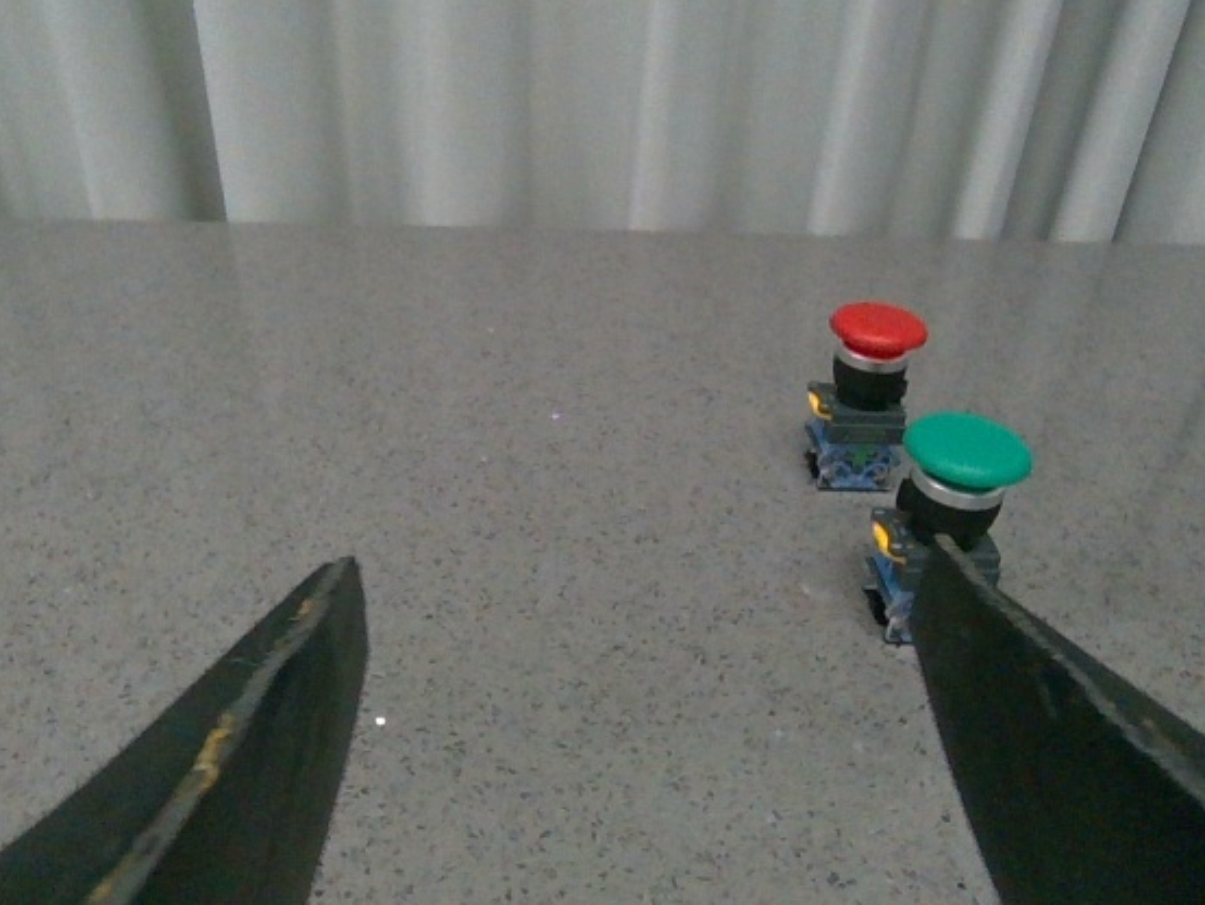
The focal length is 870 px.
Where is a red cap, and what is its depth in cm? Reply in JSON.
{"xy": [877, 329], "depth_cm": 35.0}
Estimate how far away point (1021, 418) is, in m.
0.437
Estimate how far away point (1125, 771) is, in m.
0.068
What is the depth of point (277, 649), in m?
0.079
